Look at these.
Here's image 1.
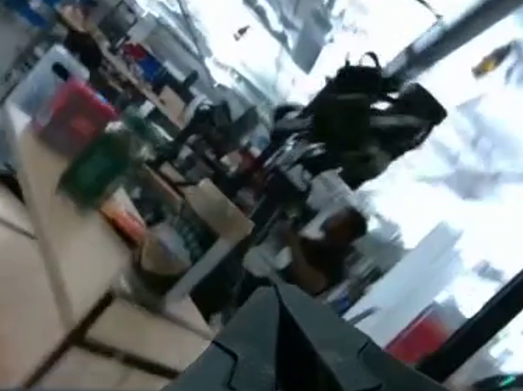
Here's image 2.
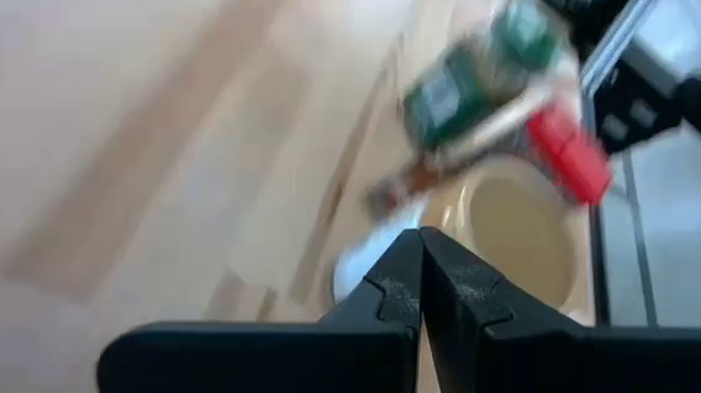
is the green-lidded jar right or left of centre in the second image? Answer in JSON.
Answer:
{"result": "right"}
